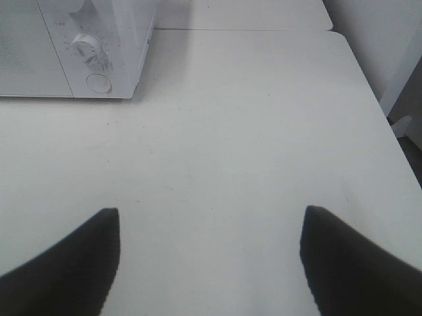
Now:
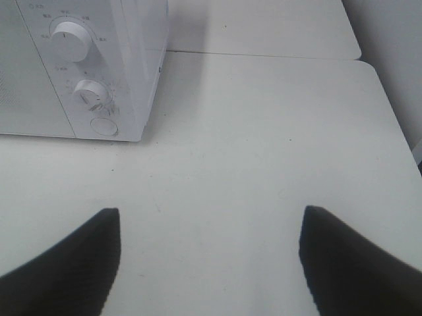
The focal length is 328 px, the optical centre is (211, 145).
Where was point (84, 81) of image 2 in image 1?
[80, 35]
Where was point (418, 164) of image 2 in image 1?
[387, 117]
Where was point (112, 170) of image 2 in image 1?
[107, 124]
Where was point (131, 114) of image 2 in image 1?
[123, 69]
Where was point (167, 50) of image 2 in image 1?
[155, 28]
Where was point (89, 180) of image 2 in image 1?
[87, 132]
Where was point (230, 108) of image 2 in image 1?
[214, 72]
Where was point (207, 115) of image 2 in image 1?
[193, 78]
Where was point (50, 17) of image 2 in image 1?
out of view
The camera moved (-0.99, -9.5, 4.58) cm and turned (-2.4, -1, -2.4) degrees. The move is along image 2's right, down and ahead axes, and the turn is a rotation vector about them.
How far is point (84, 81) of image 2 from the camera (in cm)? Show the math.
Same point in image 1: (80, 35)
Lens distortion: small
Corrected for the turn = (80, 35) rotated by (2.4, 1, 2.4) degrees = (90, 15)
Disparity in y = 15 - 81 = -66 px
Pixels from centre = 15 - 145 = -130 px
Depth = (focal length * move down - pixels from centre * move ahead) / disparity = (328 * (-9.5) - (-130) * 4.58) / (-66) = (-3116 - (-595.4)) / (-66) = -2520.6 / (-66) = 38.2 cm
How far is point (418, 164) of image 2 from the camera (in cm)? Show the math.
Same point in image 1: (387, 117)
Lens distortion: small
Corrected for the turn = (387, 117) rotated by (2.4, 1, 2.4) degrees = (396, 110)
Disparity in y = 110 - 164 = -54 px
Pixels from centre = 110 - 145 = -35 px
Depth = (focal length * move down - pixels from centre * move ahead) / disparity = (328 * (-9.5) - (-35) * 4.58) / (-54) = (-3116 - (-160.3)) / (-54) = -2955.7 / (-54) = 54.7 cm
